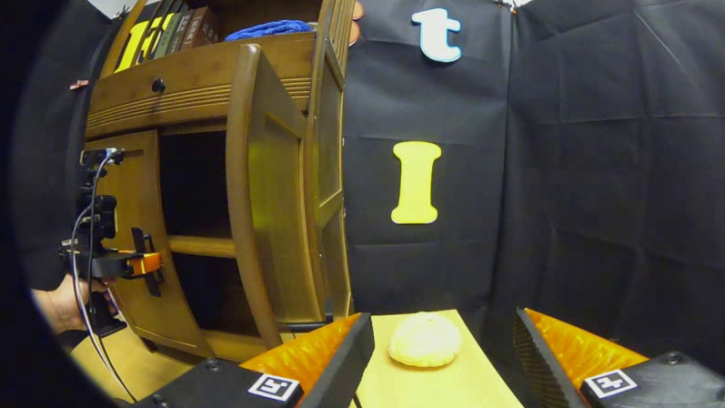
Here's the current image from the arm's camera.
Given pixel [262, 28] and pixel [597, 243], return the one farther from the camera. Reply in plain English.
Measured from the camera, the farther of pixel [262, 28] and pixel [597, 243] is pixel [597, 243].

How far back from the lens is pixel [613, 296]? Reply in plain English.
From the lens, pixel [613, 296] is about 53.2 cm away.

Not the pixel distance, the real one: how far is pixel [412, 120] from pixel [515, 280]? Reply in plain English.
As the crow flies, pixel [412, 120] to pixel [515, 280] is 79.8 cm.

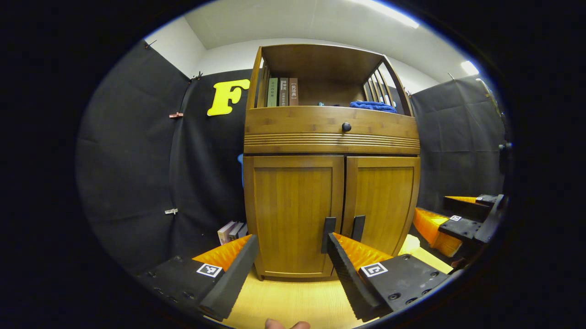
Given the shoe cabinet at [332, 137] and pixel [194, 161], return the one farther from the camera. Reply in plain English.
Measured from the camera, the farther of the shoe cabinet at [332, 137] and pixel [194, 161] is pixel [194, 161].

How far back from the lens is pixel [376, 82]? Reply in plain English.
From the lens, pixel [376, 82] is about 60.7 cm away.

Not the pixel distance, the real one: how far is pixel [222, 172] from the shoe cabinet at [332, 137]? Reply in plain English.
As the crow flies, pixel [222, 172] to the shoe cabinet at [332, 137] is 73.2 cm.

